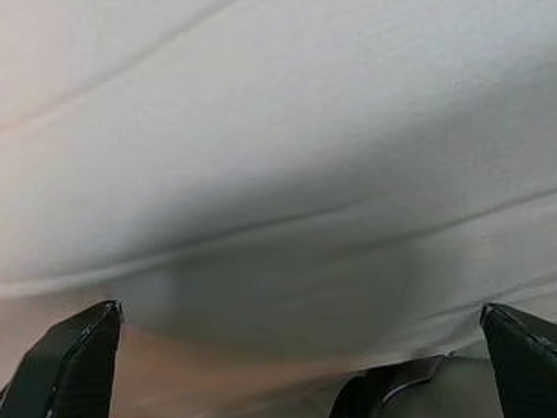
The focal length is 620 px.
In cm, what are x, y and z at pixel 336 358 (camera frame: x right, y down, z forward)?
(1.5, 3.8, 15.3)

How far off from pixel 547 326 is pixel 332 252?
0.118 ft

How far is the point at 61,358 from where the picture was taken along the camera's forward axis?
0.275ft

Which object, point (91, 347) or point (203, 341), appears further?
point (203, 341)

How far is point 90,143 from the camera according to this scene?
4.18 inches

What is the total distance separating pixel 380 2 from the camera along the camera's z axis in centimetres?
8.6

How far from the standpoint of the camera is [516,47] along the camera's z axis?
84mm

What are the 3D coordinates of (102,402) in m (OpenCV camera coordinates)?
(-0.028, 0.031, 0.096)

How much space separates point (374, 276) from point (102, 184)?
2.09 inches

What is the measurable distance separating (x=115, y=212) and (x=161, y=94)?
24 mm

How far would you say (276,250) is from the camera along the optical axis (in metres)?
0.10

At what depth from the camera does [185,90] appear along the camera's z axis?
96mm

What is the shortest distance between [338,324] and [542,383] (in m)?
0.05

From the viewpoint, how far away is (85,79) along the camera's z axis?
0.10 m

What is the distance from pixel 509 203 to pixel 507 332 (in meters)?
0.02

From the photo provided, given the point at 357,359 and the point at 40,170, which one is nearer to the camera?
the point at 40,170

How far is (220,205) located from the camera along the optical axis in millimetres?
101

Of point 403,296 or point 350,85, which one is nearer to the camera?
point 350,85

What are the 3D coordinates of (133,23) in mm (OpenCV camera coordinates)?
(-23, -30, 99)

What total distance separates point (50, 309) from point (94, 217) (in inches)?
0.77

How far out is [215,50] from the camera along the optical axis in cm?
9.4
